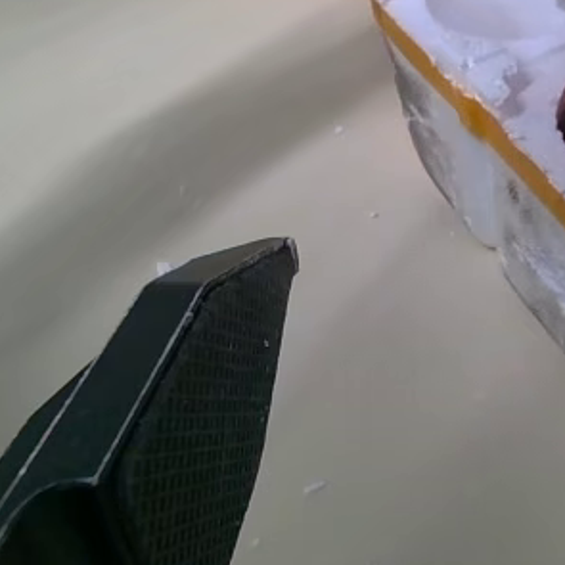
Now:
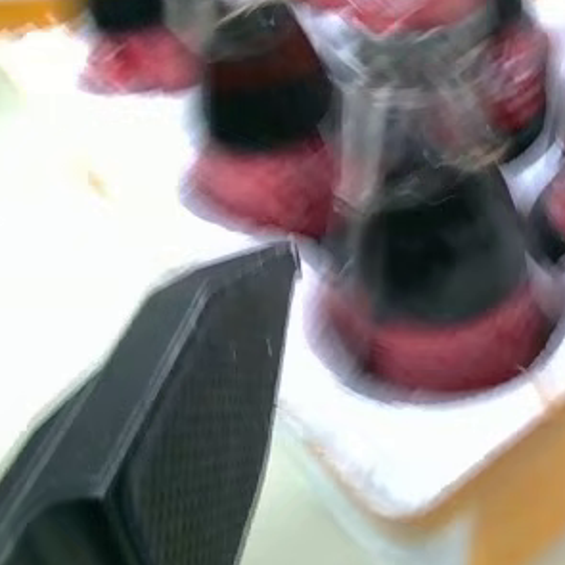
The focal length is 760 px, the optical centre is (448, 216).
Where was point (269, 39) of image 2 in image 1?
out of view
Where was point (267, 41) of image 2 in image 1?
out of view
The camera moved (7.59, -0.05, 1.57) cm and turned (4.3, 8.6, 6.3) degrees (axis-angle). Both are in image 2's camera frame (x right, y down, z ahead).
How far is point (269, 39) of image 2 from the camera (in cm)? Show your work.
Same point in image 1: out of view, so can't triangulate
Depth ≈ 20.0 cm
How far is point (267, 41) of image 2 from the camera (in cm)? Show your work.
Same point in image 1: out of view, so can't triangulate
Depth ≈ 19.9 cm
